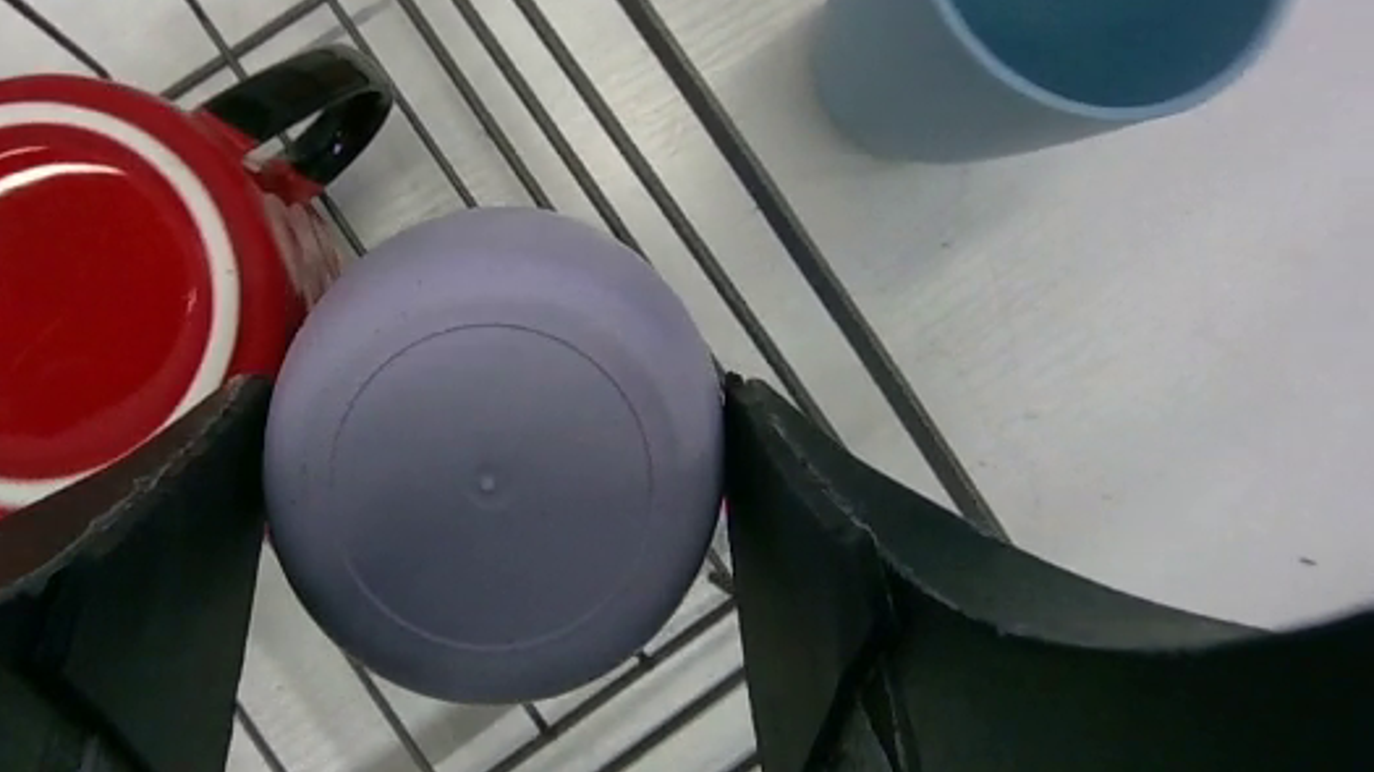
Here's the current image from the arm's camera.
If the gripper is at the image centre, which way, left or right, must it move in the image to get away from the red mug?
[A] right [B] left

A

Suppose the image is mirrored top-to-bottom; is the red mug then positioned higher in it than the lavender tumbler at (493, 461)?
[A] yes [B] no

B

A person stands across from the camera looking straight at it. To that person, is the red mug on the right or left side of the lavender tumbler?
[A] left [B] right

B

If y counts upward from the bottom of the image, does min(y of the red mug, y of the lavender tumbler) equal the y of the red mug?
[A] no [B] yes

A

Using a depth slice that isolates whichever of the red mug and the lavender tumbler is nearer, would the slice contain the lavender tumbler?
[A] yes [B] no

A

